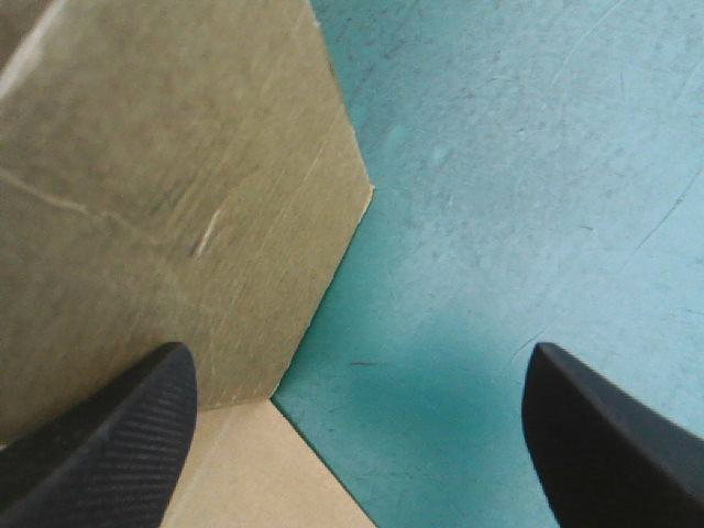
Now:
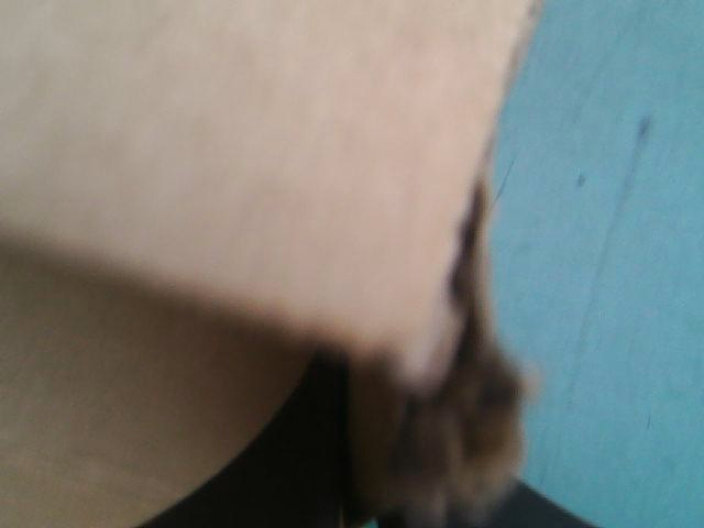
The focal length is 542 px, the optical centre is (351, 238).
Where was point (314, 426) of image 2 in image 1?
on the gripper
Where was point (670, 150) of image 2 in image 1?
out of view
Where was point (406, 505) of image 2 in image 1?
on the gripper
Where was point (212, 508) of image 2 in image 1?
on the gripper
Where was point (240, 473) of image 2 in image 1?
on the gripper
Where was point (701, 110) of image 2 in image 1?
out of view
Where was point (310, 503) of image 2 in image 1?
on the gripper
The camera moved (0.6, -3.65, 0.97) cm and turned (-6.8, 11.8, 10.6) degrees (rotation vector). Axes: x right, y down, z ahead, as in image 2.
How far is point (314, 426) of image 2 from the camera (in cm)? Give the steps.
Match in image 1: it moves with the camera, so can't triangulate
Depth by eye ≈ 8.4 cm
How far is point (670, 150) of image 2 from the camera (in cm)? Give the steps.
Match in image 1: out of view, so can't triangulate
Depth by eye ≈ 23.3 cm
